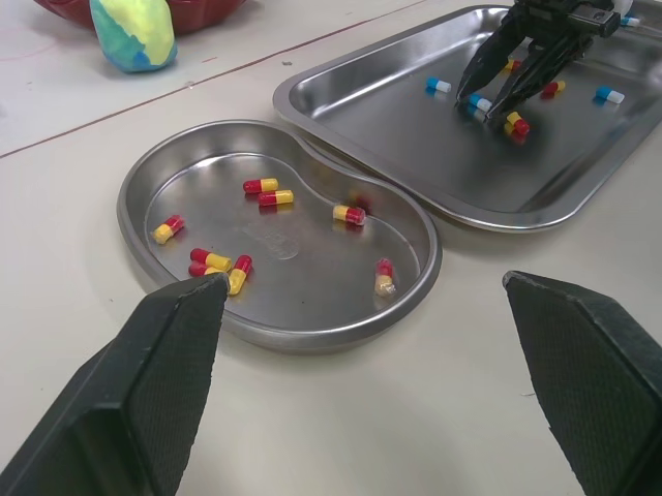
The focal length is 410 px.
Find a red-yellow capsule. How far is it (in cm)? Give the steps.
Pixel: (173, 224)
Opposite edges: (155, 239), (181, 218)
Size in the image = √((181 - 155)² + (239 - 218)²) = 33 px
Actual size ≈ 1.8 cm
Depth = focal length · actual size / size in the image = 410 · 1.8 / 33 = 22.4 cm
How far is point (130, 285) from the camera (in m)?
0.193
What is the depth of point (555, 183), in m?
0.248
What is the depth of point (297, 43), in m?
0.399
